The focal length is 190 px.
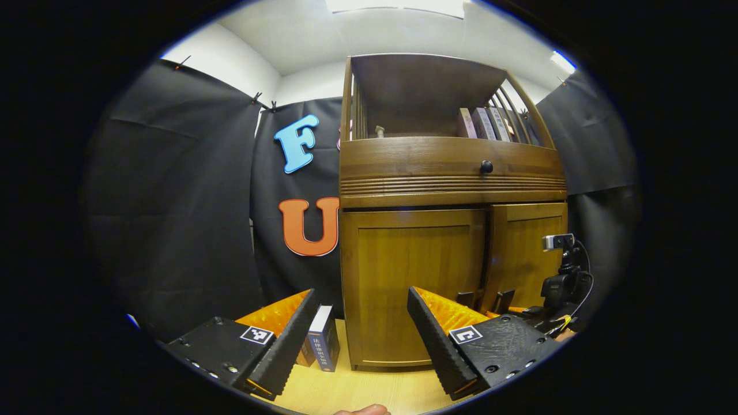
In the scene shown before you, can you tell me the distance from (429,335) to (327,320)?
0.418 meters

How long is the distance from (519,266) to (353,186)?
0.384m

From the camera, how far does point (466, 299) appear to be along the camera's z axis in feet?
0.954

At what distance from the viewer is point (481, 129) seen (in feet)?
1.687

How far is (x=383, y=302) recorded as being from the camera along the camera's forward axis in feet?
1.024

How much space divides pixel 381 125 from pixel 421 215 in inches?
23.36

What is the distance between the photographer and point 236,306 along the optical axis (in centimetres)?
57.6

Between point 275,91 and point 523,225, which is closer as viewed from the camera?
point 523,225

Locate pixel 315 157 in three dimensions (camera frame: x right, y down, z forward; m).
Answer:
(-0.248, -0.284, 0.812)

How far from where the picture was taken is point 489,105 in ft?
1.816

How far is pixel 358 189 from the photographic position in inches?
12.30

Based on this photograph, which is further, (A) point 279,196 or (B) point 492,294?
(A) point 279,196

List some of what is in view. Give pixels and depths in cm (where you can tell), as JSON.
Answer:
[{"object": "wooden table", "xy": [346, 392]}, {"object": "drawer knob", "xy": [486, 167], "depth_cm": 27.4}, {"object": "wooden shoe cabinet", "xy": [449, 184], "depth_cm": 29.4}]

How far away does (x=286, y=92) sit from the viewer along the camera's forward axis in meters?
1.296

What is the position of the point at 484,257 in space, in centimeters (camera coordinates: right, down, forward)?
(22.3, 10.4, 29.2)

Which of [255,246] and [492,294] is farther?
[255,246]

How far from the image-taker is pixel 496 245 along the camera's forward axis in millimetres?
277

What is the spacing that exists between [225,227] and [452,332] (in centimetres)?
84.8
